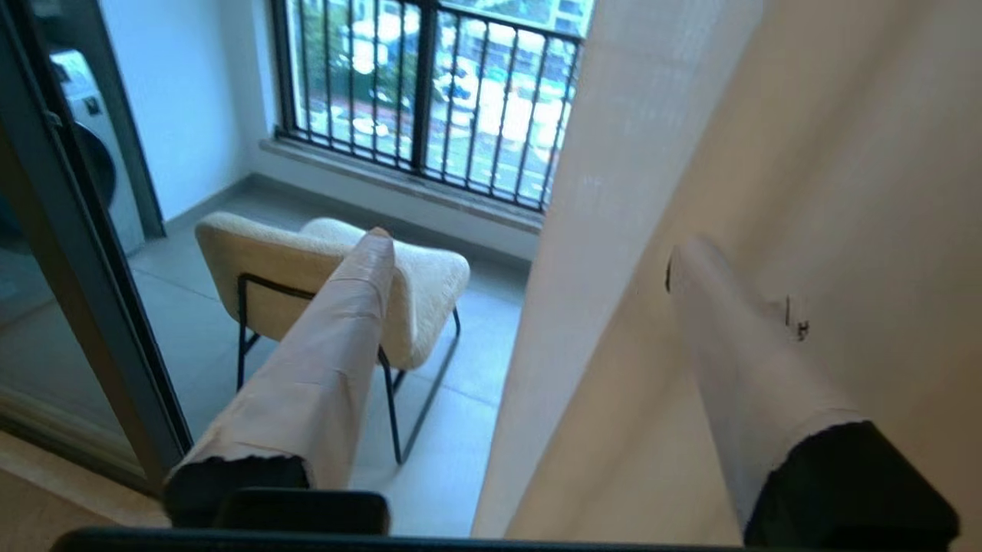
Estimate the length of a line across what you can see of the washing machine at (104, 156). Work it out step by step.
Real size ~ 81.8 cm
Endpoints: (66, 50), (137, 248)
Apparent size = sqrt((137 - 66)**2 + (248 - 50)**2) = 210 px
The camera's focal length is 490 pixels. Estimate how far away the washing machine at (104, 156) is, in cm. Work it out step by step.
Depth = focal length * real size / apparent size = 490 * 81.8 / 210 = 190.9 cm
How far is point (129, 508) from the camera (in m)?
1.320
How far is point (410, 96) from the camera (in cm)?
223.9
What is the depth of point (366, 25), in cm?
210.8
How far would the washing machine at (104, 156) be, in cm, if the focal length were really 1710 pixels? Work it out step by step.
Depth = focal length * real size / apparent size = 1710 * 81.8 / 210 = 666.1 cm
